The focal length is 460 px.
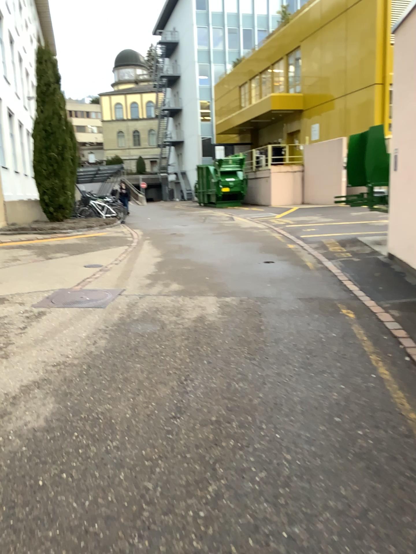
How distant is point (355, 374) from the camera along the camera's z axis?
3244 millimetres

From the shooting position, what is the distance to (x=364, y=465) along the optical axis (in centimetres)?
225

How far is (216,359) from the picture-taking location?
3525 mm

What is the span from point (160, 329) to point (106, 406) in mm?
1432

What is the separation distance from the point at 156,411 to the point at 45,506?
2.91ft

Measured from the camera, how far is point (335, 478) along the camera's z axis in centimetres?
215

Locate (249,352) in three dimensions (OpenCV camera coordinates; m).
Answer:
(0.34, 0.66, 3.65)

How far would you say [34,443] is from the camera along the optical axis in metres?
2.44

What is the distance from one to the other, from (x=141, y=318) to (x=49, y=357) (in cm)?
110

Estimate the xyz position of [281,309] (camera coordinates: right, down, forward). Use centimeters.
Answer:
(77, 40, 473)

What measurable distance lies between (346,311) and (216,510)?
306 cm

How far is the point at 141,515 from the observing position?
1.92 meters

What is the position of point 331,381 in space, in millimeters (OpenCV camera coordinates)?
(858, 759, 3145)

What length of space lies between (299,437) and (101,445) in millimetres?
1058

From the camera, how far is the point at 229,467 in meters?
2.23

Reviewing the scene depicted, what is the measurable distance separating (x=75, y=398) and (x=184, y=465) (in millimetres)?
1005

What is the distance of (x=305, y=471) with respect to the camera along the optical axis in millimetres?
2199

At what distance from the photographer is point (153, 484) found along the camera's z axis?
2.10m
